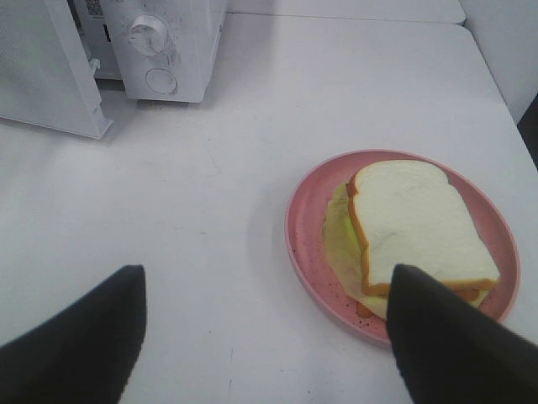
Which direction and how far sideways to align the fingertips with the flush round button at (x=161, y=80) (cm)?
Left: 11.6 cm

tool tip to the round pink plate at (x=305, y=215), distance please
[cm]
Approximately 30.3 cm

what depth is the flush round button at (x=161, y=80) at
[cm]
Approximately 49.3 cm

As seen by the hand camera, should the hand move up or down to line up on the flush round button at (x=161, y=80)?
Up

